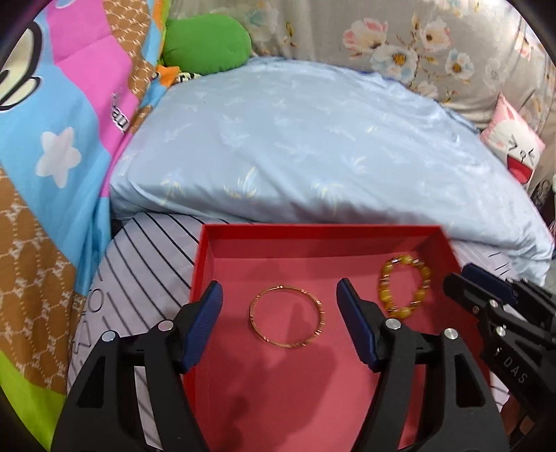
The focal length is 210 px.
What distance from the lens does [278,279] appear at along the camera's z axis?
0.186 metres

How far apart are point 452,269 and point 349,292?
155 millimetres

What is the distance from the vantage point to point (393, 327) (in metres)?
0.067

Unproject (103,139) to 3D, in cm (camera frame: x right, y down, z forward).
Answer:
(-22.4, -11.0, 19.0)

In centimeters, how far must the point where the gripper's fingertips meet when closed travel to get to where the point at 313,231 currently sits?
6.0

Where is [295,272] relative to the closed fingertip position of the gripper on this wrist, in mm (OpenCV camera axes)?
(17, 8, 60)

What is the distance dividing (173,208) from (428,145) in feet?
1.574

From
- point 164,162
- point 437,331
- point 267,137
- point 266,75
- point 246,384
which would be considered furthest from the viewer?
point 266,75

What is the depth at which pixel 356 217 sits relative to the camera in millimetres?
214

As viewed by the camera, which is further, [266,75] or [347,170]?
[266,75]

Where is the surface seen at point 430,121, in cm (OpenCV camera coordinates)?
(49.0, -33.4, 49.6)

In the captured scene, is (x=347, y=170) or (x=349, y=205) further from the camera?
(x=347, y=170)

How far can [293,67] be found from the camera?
615 mm

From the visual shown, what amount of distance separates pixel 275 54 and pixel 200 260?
90.0 centimetres

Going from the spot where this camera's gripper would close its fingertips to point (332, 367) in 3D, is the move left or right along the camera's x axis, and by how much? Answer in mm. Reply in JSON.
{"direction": "right", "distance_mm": 44}

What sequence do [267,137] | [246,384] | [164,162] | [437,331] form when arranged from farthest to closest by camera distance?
[267,137] > [164,162] > [437,331] > [246,384]

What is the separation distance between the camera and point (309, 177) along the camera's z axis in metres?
0.222

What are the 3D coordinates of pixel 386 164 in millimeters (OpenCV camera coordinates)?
(155, -88, 268)

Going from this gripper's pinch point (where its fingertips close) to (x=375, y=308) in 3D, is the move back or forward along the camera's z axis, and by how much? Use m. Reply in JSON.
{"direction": "back", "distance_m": 0.047}

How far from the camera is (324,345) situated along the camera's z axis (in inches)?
5.97

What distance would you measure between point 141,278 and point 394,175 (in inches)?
12.76

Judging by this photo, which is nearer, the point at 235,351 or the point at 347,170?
the point at 235,351

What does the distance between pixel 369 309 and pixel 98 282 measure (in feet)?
0.802

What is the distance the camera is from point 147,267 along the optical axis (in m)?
0.181

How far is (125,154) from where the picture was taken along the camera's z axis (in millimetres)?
230

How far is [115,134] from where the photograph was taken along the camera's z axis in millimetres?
211

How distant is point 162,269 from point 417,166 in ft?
1.236
